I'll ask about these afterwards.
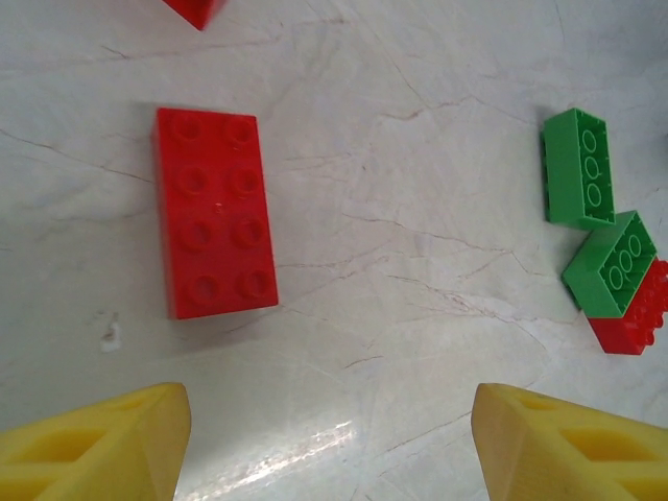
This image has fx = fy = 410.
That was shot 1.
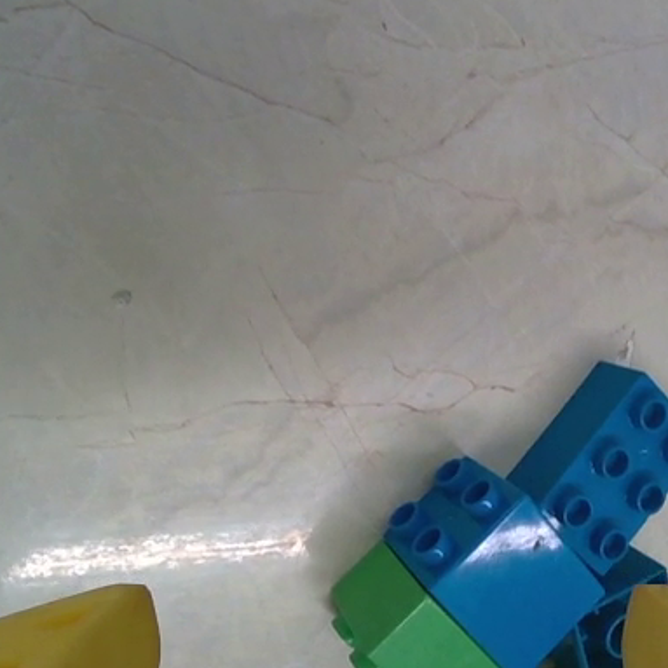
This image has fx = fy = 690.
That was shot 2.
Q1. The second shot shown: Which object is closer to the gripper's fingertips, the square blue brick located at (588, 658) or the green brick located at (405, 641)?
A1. green brick

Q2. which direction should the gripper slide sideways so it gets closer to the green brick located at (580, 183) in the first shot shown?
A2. right

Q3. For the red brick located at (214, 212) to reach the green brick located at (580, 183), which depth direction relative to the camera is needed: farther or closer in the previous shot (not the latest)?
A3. farther

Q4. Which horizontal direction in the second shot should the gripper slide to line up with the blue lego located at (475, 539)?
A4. right

